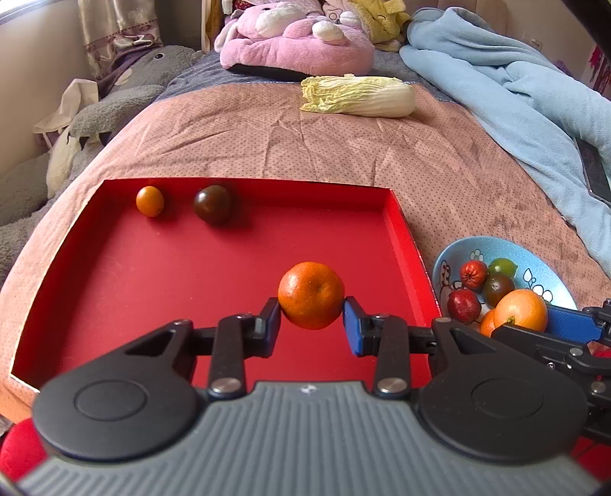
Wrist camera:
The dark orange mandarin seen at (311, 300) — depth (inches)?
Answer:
approximately 5.5 in
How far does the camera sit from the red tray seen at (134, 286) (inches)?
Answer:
approximately 8.5 in
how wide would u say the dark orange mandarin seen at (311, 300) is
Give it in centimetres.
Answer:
approximately 3.4 cm
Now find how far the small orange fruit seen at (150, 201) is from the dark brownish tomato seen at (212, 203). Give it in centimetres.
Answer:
approximately 7.2 cm
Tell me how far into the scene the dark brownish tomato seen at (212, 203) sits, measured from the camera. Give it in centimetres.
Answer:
approximately 25.9 cm
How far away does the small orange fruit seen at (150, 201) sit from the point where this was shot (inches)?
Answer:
approximately 10.2 in
